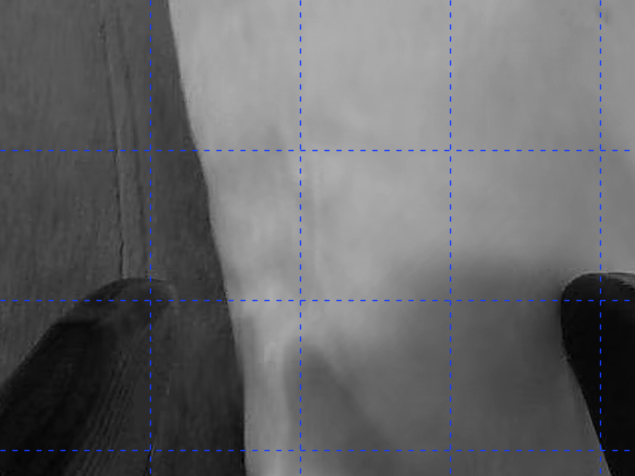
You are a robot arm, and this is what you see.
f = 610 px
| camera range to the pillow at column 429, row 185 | 0.099 metres |
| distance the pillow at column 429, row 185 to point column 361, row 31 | 0.035 metres |
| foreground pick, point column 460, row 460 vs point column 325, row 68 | point column 460, row 460 |
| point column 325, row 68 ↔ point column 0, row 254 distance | 0.092 metres |
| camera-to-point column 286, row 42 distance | 0.122 metres |
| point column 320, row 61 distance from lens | 0.115 metres |
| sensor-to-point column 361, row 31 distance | 0.114 metres |
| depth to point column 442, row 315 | 0.094 metres |
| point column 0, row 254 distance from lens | 0.147 metres |
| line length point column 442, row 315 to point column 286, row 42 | 0.063 metres |
